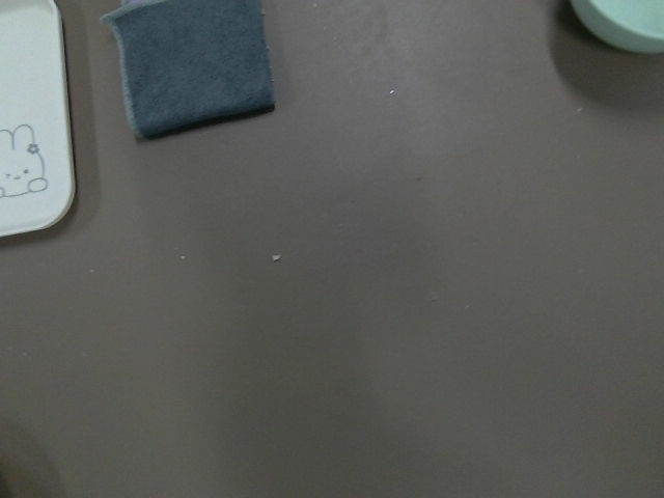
Operator: How far does the camera sit from pixel (413, 347)?
[A] 20.6 centimetres [B] 63.2 centimetres [C] 36.1 centimetres
Robot: C
Operator: Give me the depth of pixel (209, 440).
[A] 5.3 centimetres [B] 19.4 centimetres [C] 10.1 centimetres [D] 37.1 centimetres
Robot: D
Operator: Report the depth value at pixel (238, 175).
[A] 39.3 centimetres [B] 24.2 centimetres
Robot: A
Operator: Is pixel (492, 168) nearer the camera than pixel (66, 60) is?
[A] Yes [B] No
Robot: A
Operator: Let me know how far beyond pixel (479, 291) pixel (84, 130) sits along the viewing direction.
[A] 2.6 centimetres [B] 5.4 centimetres
Robot: B
Operator: What's the spatial distance between pixel (84, 130) and pixel (66, 60)?
[A] 6.9 centimetres [B] 10.3 centimetres
Robot: A
Operator: Pixel (479, 291) to pixel (238, 175), how far?
[A] 52.8 centimetres [B] 21.2 centimetres [C] 33.4 centimetres [D] 13.4 centimetres
Robot: B
